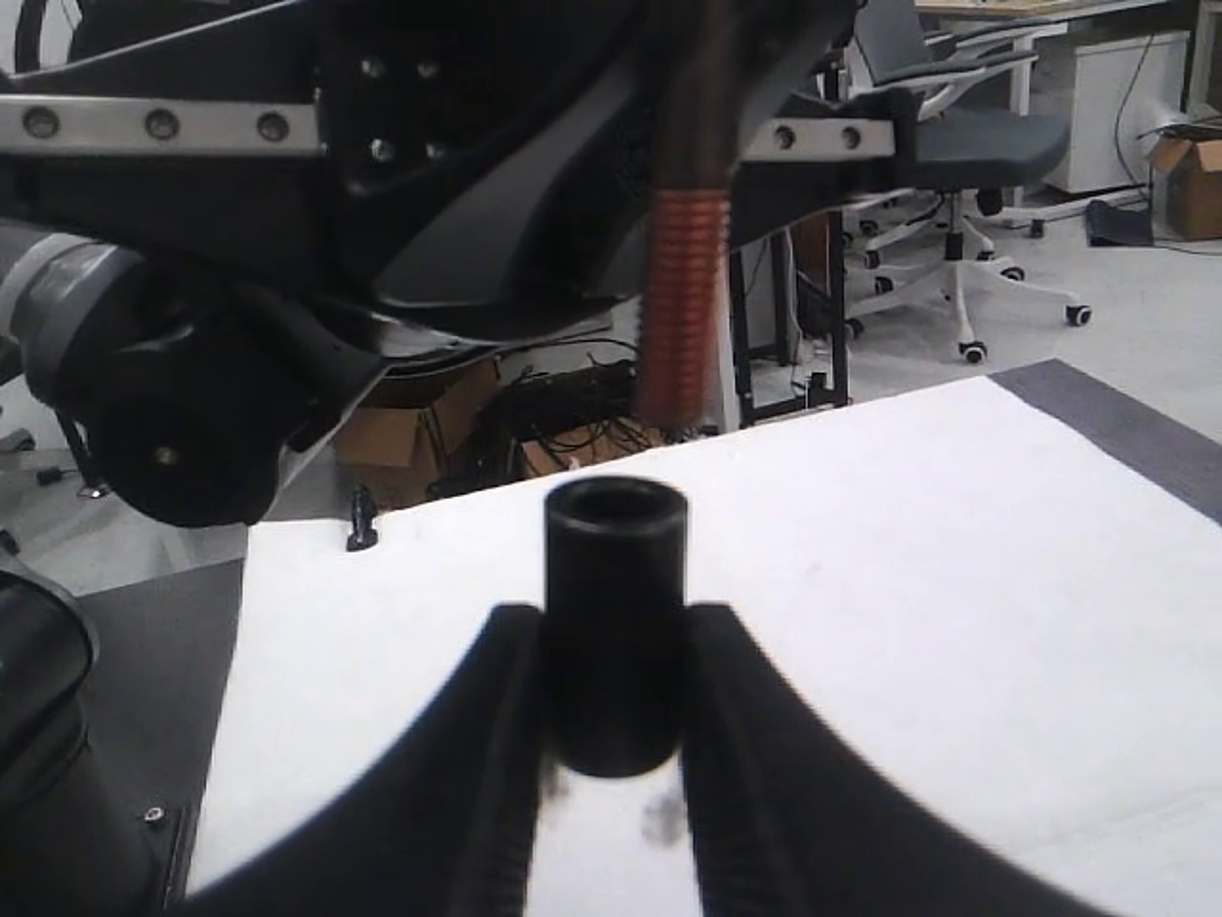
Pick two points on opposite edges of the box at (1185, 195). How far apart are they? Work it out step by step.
True size ≈ 30.6 cm
Endpoints: (1185, 140), (1185, 237)
Size in the image = 237 - 140 = 97 px
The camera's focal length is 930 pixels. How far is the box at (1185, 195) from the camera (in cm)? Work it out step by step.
Depth = focal length · true size / size in the image = 930 · 30.6 / 97 = 293.4 cm
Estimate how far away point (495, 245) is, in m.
0.13
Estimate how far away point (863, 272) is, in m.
3.15
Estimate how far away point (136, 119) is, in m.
0.14
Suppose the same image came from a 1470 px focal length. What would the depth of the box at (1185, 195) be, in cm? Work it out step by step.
Depth = focal length · true size / size in the image = 1470 · 30.6 / 97 = 463.7 cm
